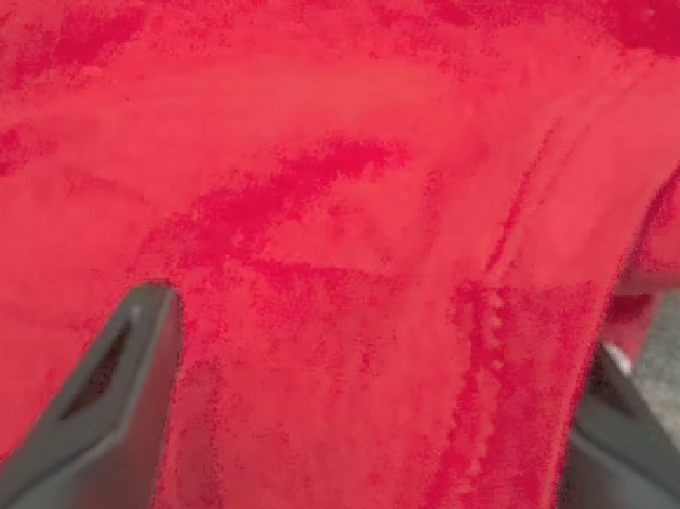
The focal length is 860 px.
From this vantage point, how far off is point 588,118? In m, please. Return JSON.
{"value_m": 0.114}
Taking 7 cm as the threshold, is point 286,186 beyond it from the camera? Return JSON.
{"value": true}
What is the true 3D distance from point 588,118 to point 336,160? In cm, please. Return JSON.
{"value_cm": 3.6}
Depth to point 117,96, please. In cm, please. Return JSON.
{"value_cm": 14.7}
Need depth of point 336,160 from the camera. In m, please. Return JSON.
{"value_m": 0.126}
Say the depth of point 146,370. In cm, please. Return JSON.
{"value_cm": 9.2}
